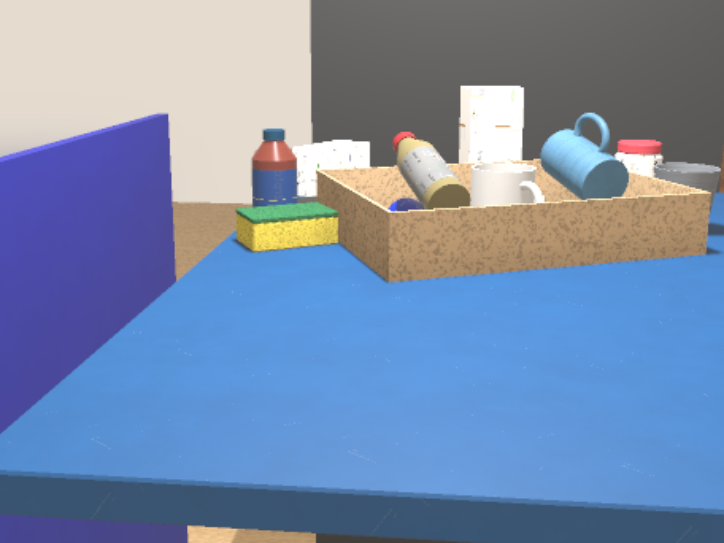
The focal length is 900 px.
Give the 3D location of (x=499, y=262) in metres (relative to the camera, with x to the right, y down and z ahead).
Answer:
(0.151, -0.010, 0.990)

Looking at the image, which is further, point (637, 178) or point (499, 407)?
point (637, 178)

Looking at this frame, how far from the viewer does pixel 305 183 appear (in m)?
1.420

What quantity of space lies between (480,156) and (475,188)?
0.668 feet

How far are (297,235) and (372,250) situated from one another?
131mm

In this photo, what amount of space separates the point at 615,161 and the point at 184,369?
61.1 centimetres

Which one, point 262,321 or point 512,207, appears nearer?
point 262,321

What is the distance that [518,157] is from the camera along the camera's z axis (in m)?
1.316

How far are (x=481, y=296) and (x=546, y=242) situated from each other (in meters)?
0.139

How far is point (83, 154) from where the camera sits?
3.995 feet

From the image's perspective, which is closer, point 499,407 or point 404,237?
point 499,407

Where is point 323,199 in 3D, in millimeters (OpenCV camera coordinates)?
(-51, -95, 1190)

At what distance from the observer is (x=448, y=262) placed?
0.971 m

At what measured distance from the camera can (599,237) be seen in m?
1.021

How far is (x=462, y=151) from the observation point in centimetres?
132.0

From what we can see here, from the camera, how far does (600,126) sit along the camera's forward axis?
1.095 meters

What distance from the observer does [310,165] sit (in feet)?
4.616

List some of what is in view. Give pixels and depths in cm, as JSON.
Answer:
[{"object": "mug", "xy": [585, 162], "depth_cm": 109.0}, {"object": "bottle", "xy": [429, 173], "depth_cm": 99.1}, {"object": "sponge", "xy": [286, 226], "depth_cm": 108.7}]
